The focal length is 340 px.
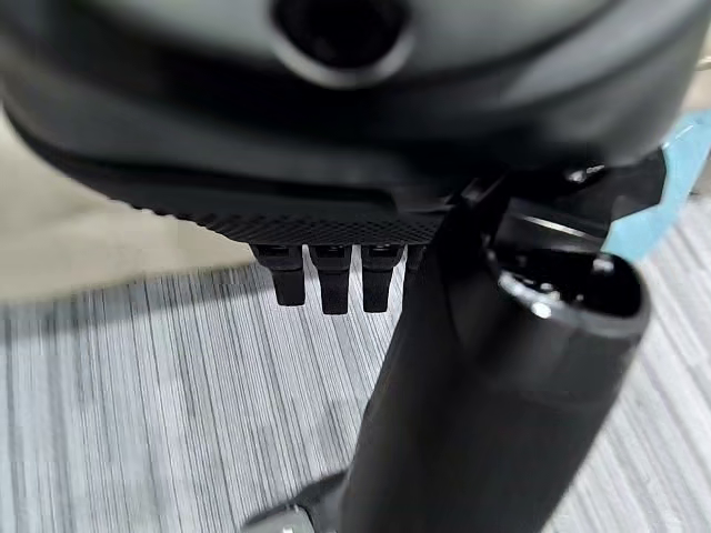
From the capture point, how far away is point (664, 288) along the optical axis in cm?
86.2

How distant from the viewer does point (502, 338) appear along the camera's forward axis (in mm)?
61

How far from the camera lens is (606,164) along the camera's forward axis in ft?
0.201

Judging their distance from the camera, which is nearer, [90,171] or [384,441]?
[90,171]

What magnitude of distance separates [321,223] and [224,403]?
0.579 metres

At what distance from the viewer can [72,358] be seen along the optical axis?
0.525m

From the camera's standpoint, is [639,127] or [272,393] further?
[272,393]

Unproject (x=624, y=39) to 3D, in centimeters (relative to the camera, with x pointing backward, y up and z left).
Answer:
(-4.5, 3.3, -3.4)

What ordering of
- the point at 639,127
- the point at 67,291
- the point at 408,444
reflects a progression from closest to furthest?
the point at 639,127
the point at 408,444
the point at 67,291

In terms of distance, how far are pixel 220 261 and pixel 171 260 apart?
0.079 m

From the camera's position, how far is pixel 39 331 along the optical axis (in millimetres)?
520

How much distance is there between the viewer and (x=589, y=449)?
0.251ft

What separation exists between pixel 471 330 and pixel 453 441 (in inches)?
1.02

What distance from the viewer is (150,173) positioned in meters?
0.062

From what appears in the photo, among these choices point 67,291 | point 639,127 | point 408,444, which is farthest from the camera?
point 67,291

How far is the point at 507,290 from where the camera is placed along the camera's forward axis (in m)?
0.059

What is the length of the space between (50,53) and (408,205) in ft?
0.191

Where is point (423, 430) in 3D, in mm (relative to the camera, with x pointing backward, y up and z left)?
(-76, -34, -12)

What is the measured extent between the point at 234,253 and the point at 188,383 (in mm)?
235

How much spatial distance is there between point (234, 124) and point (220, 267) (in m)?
0.613

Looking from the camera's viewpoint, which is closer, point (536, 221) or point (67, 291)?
point (536, 221)

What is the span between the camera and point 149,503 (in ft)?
1.658

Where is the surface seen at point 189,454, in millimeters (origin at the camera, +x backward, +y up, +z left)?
(-533, -277, 288)
